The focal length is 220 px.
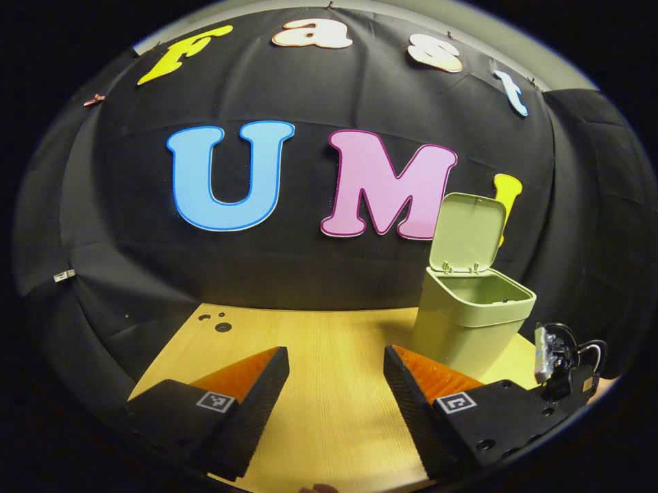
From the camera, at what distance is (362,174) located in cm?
47.9

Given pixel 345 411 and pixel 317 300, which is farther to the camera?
pixel 317 300

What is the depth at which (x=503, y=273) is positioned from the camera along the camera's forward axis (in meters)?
0.686

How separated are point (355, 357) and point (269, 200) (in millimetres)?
480

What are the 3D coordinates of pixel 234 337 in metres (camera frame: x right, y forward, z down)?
(-0.268, 0.525, 0.286)

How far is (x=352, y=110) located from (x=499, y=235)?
49.9 centimetres

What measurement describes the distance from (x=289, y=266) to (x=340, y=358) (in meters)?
0.307

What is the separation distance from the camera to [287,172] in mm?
462

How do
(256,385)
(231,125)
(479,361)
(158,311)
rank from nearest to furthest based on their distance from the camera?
(256,385), (479,361), (231,125), (158,311)

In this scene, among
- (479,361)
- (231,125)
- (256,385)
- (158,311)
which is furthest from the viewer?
(158,311)

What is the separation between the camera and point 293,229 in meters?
0.524

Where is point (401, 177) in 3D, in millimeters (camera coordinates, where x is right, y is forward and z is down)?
(175, 490, -194)

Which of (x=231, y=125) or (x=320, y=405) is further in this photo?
(x=231, y=125)

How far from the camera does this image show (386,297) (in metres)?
0.662

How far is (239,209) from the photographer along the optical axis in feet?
1.565

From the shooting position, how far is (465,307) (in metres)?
0.271

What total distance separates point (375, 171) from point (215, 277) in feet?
1.793

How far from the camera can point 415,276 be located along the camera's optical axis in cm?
63.5

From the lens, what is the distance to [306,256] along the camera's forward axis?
566mm

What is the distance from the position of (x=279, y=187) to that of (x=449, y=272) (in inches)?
17.73

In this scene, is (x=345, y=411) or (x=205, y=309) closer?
(x=345, y=411)

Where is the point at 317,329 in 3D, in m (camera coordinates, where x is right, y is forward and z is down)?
(-0.034, 0.603, 0.278)
